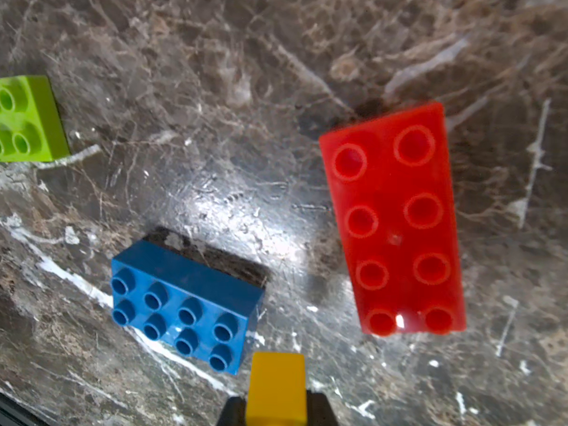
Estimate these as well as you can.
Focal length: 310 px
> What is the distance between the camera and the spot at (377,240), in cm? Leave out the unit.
9.4
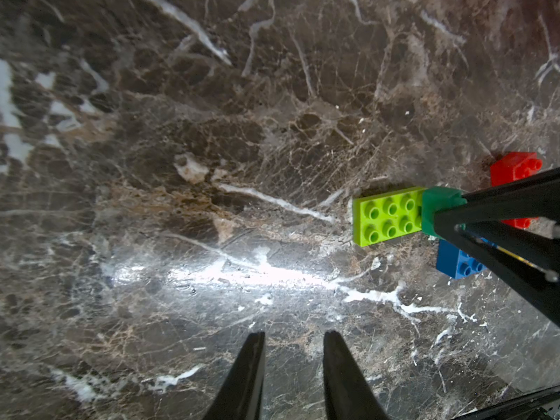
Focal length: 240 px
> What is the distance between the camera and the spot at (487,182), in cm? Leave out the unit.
21.1
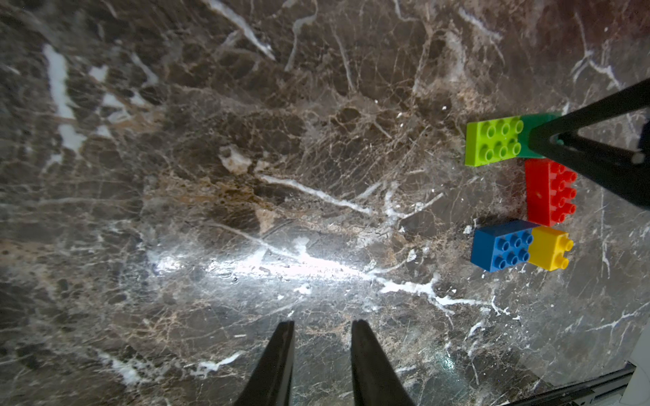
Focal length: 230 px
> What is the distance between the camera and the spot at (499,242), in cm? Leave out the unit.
19.5
